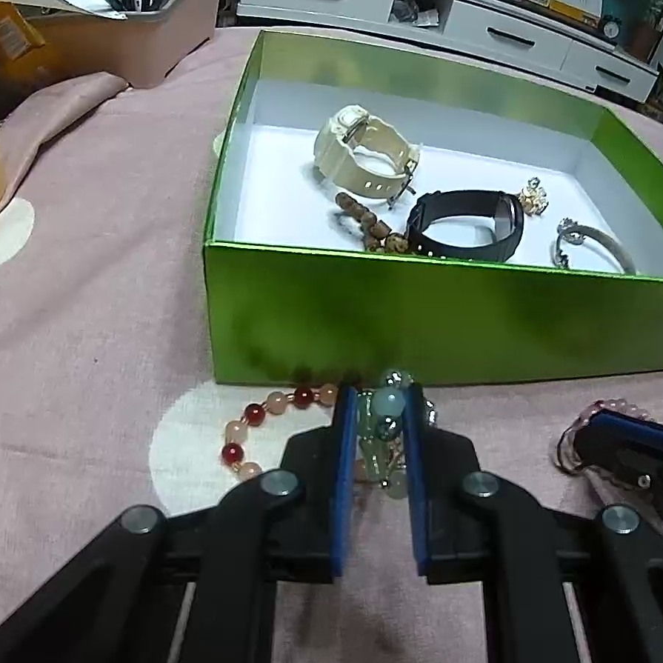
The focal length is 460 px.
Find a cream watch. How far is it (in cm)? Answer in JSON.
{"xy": [350, 130], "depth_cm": 25.3}
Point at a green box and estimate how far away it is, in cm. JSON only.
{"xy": [288, 313], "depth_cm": 14.1}
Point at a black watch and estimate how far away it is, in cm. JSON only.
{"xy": [498, 206], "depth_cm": 26.2}
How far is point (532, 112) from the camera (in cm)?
31.7
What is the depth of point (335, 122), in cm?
24.9
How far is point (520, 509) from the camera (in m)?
0.07
